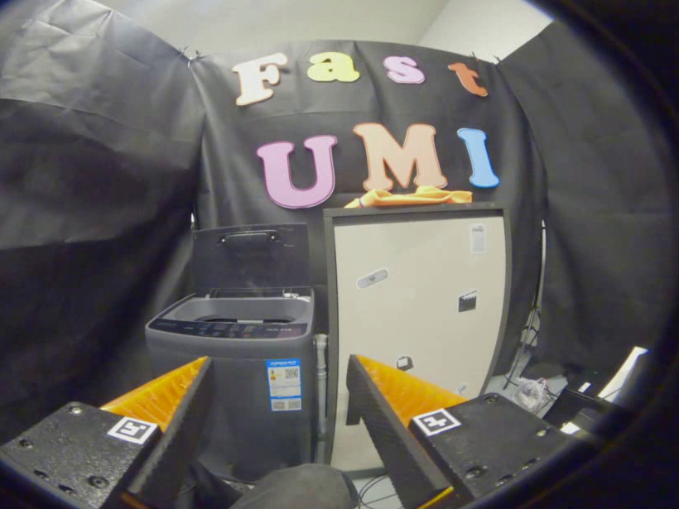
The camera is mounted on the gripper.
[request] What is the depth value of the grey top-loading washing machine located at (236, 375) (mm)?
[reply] 440 millimeters
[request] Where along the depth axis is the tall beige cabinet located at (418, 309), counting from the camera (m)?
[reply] 0.460 meters
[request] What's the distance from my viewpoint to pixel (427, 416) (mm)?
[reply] 74 millimeters
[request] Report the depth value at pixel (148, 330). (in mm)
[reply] 439 millimeters
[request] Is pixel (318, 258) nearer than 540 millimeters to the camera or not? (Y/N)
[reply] N
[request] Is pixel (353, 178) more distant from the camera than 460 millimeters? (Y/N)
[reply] Y
